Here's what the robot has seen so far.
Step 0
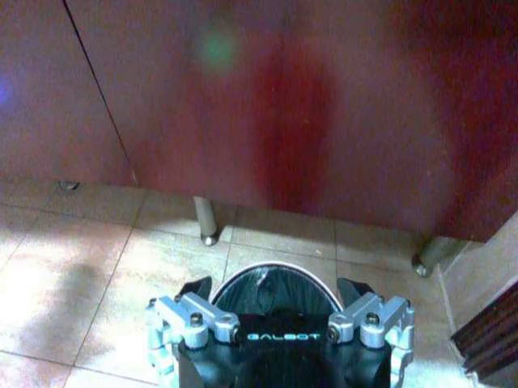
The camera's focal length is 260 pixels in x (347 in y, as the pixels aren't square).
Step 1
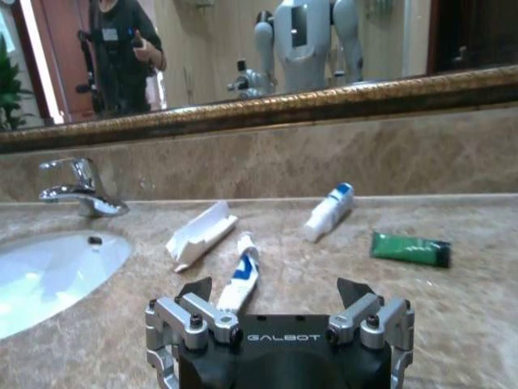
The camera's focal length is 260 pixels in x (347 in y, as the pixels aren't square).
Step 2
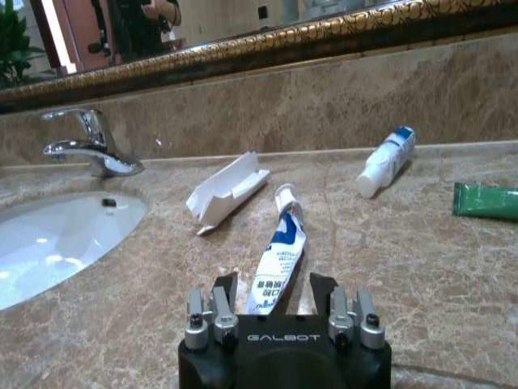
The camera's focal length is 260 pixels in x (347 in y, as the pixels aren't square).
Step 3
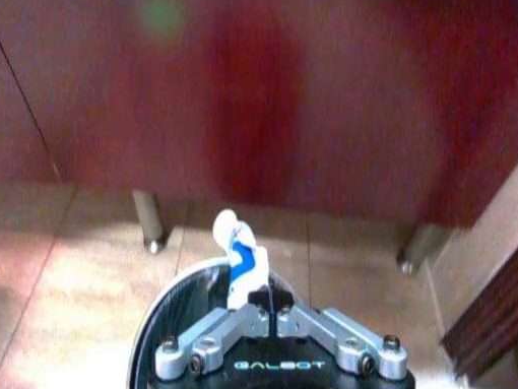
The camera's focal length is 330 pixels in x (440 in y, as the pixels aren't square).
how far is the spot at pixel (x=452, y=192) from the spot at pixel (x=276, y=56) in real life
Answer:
13.7 inches
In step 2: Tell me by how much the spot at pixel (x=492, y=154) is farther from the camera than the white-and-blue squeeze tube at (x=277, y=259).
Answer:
4.8 inches
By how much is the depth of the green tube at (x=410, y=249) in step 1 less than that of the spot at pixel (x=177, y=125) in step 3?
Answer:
5.3 inches
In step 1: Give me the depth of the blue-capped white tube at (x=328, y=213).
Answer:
18.0 inches
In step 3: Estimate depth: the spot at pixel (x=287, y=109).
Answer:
18.4 inches
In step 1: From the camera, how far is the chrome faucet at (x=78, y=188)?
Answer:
25.2 inches
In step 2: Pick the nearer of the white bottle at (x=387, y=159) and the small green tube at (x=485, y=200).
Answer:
The small green tube
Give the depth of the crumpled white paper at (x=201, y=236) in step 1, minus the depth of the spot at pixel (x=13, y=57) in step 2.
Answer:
-21.6 inches
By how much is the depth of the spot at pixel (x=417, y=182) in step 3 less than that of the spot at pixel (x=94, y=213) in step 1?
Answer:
5.5 inches
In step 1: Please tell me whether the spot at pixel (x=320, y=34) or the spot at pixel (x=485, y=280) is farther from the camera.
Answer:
The spot at pixel (x=320, y=34)
